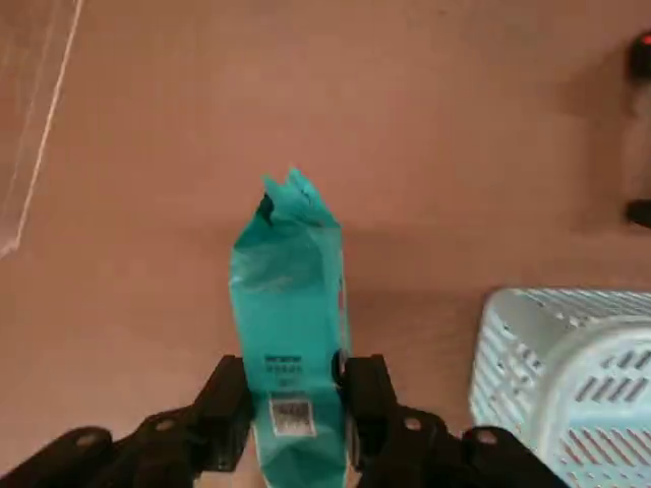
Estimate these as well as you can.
nearer the camera, the teal packet located at (288, 306) or the point at (573, 426): the teal packet located at (288, 306)
nearer the camera, the point at (83, 65) or the point at (25, 332): the point at (83, 65)
nearer the camera, the point at (189, 101) or the point at (124, 434): the point at (189, 101)
depth at the point at (12, 162): 0.37 metres
